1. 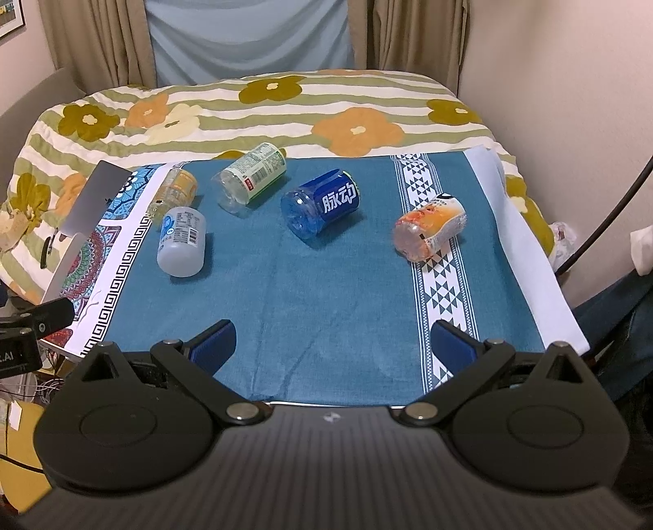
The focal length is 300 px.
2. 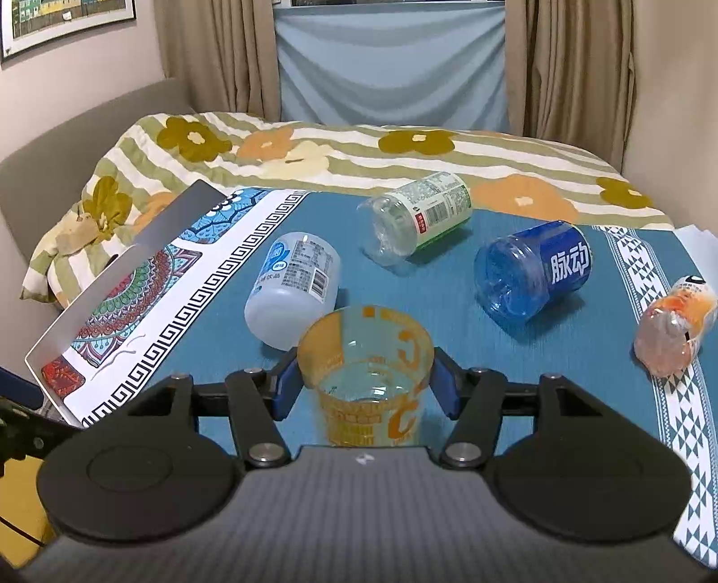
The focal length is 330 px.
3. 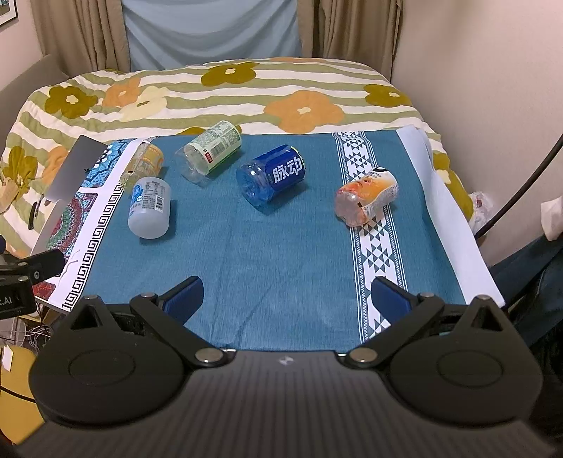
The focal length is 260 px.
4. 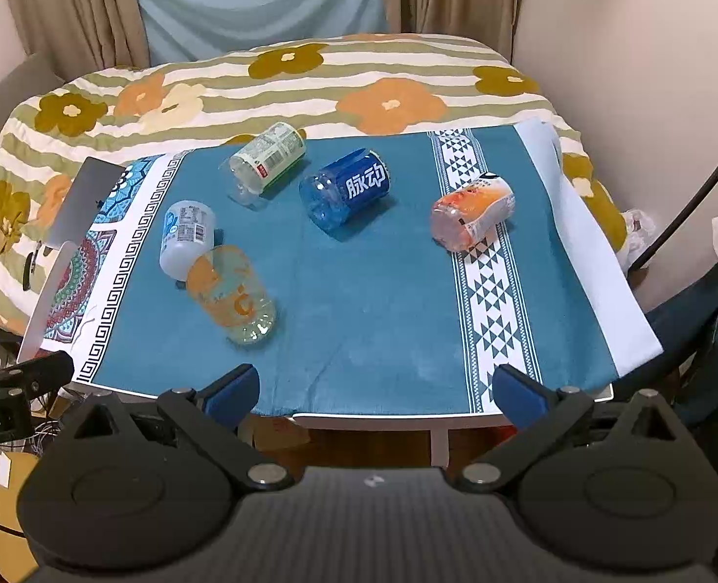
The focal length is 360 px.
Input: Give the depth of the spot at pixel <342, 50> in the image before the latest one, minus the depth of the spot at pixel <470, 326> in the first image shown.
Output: 1002 mm.
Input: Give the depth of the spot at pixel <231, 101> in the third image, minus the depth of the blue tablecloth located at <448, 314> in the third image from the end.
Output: 677 mm.
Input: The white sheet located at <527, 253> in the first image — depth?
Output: 305 mm.
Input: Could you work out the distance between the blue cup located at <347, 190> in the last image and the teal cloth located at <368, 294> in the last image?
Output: 109 mm.
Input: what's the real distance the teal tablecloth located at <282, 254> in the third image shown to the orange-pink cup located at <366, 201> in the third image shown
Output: 130 mm.
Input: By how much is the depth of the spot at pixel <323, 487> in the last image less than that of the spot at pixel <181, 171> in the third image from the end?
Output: 950 mm.
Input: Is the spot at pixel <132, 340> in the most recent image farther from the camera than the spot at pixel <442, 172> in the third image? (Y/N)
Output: N.
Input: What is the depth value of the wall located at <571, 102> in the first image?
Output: 588 mm.
